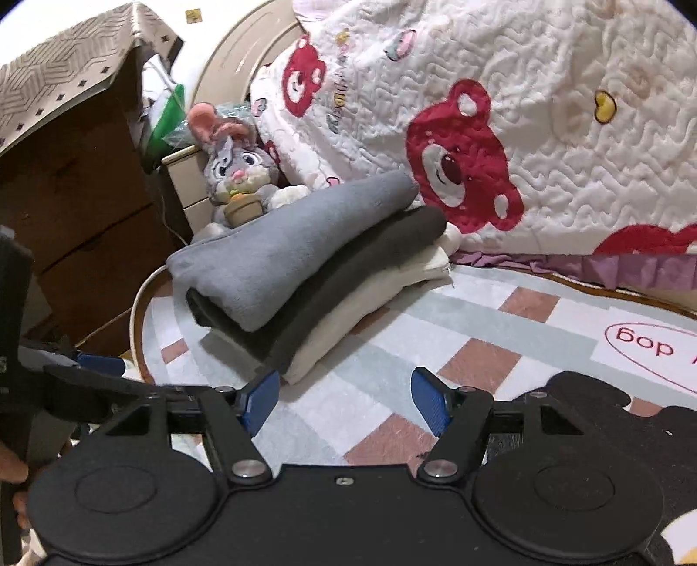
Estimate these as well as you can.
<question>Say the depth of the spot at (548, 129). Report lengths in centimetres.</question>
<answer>The estimated depth of the spot at (548, 129) from the camera is 31.5 cm.</answer>
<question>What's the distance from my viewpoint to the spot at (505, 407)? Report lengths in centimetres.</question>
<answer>The distance between the lens and the spot at (505, 407) is 8.3 cm.</answer>
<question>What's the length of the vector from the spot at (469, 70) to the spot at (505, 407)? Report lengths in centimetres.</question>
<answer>The distance from the spot at (469, 70) to the spot at (505, 407) is 47.2 cm.</answer>
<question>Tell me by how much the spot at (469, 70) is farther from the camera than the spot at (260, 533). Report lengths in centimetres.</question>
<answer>The spot at (469, 70) is more remote from the camera than the spot at (260, 533) by 31.2 cm.</answer>
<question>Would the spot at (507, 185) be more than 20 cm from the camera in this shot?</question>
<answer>Yes.</answer>
